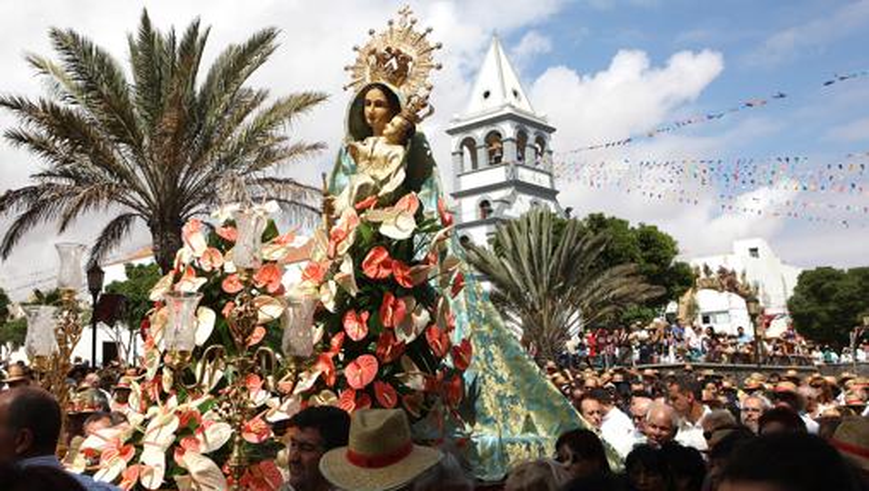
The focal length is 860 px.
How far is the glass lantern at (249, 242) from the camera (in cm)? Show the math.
Edge pixels: (251, 208), (246, 269)
Real size ≈ 33.4 cm
Size in pixels = √((251 − 246)² + (269 − 208)²) = 61 px
Depth = focal length × real size ÷ size in pixels = 860 × 33.4 ÷ 61 = 470.9 cm
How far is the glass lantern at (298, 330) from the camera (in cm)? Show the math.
Edge pixels: (299, 295), (297, 357)
Real size ≈ 32.1 cm
Size in pixels = √((299 − 297)² + (357 − 295)²) = 62 px
Depth = focal length × real size ÷ size in pixels = 860 × 32.1 ÷ 62 = 445.3 cm
